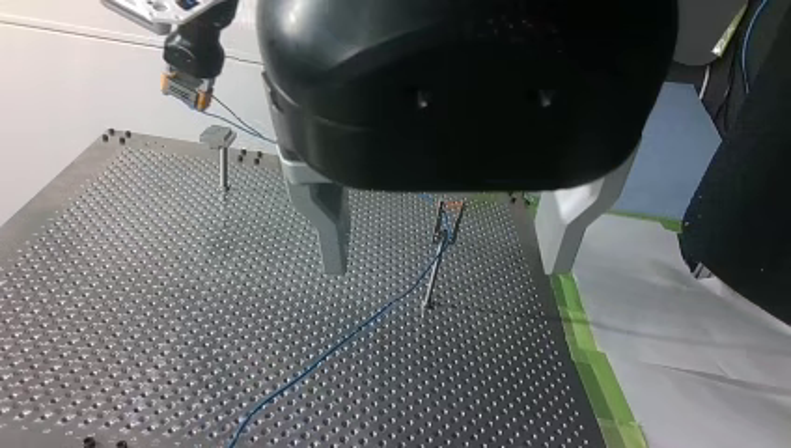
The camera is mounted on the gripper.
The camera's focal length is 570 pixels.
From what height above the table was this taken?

It's 495 mm up.

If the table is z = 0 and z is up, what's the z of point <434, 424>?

Its height is 0 mm.

